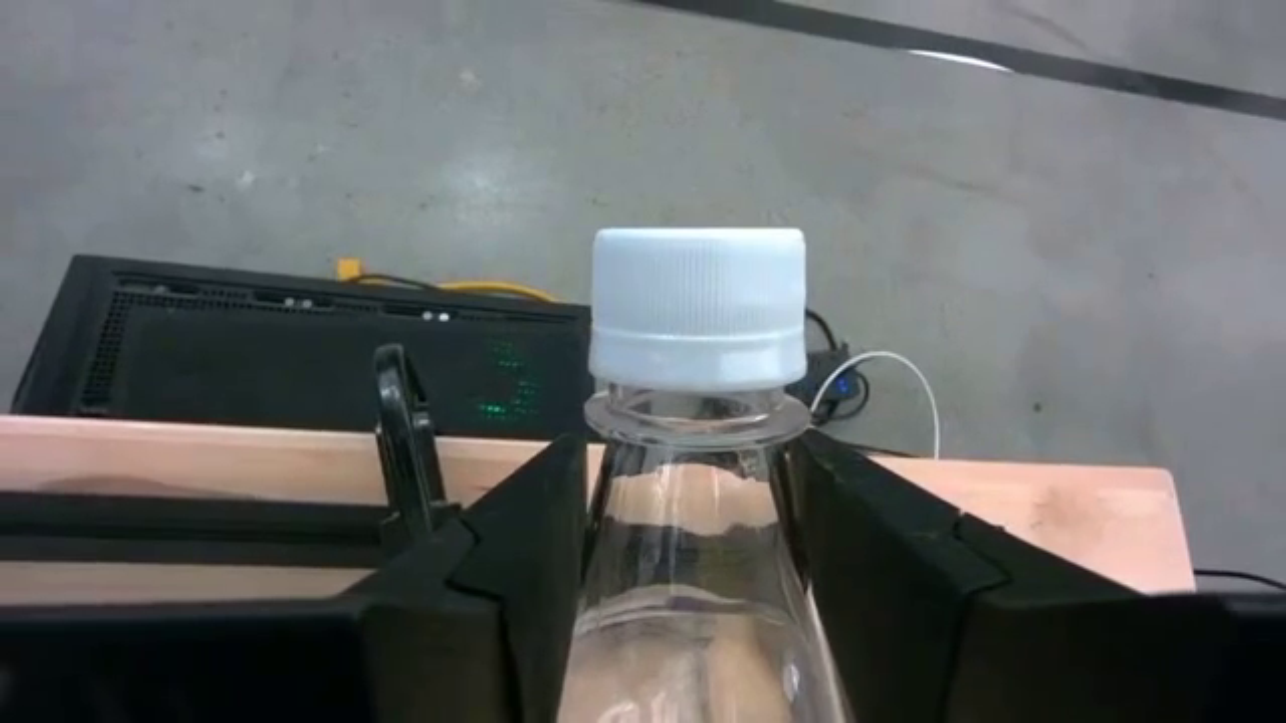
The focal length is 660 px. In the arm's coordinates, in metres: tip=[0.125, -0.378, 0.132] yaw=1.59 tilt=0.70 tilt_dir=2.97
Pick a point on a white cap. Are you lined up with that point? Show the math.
White cap: at (698, 288)
Going straight down, the gripper lands at: (702, 467)
Error right in the image ≈ -0.006 m
Error up in the image ≈ 0.023 m
Image right, in the arm's axes = (cos(yaw), sin(yaw)) = (cos(1.59), sin(1.59)) = (-0.019, 1.000)
Image up, in the arm's axes = (-sin(yaw), cos(yaw)) = (-1.000, -0.019)
Move = error right × image right + error up × image up = -0.006 × (-0.019, 1.000) + 0.023 × (-1.000, -0.019) = (-0.023, -0.006) m
New position = tip + move = (0.125, -0.378) + (-0.023, -0.006) = (0.102, -0.384) m
Length of the move = √((-0.023)² + (-0.006)²) = 0.024 m
Lined up (within 0.02 m)? 0.024 ≥ 0.02, so no
